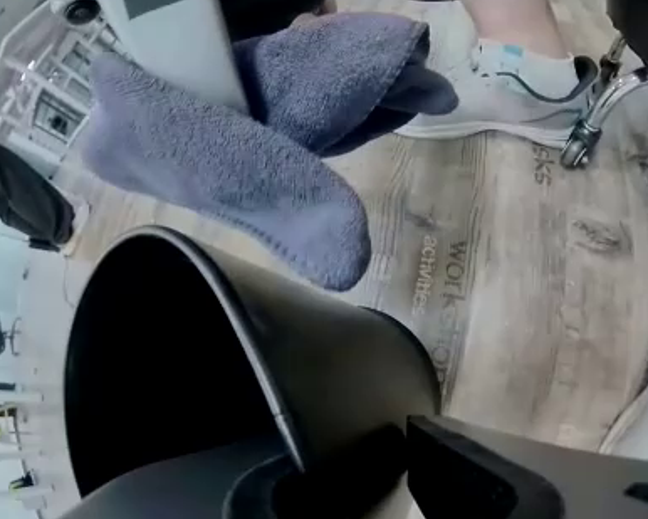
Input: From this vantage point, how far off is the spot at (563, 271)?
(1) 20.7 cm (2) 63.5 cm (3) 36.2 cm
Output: 1
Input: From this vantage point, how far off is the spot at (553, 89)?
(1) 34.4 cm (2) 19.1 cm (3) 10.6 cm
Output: 2
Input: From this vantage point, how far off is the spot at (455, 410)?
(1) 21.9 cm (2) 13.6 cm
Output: 1
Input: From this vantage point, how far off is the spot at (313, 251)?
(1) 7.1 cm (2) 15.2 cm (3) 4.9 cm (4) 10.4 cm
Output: 4
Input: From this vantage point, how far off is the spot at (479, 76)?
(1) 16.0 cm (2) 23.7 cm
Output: 2
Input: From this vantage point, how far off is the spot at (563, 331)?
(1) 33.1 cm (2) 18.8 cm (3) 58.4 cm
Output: 2
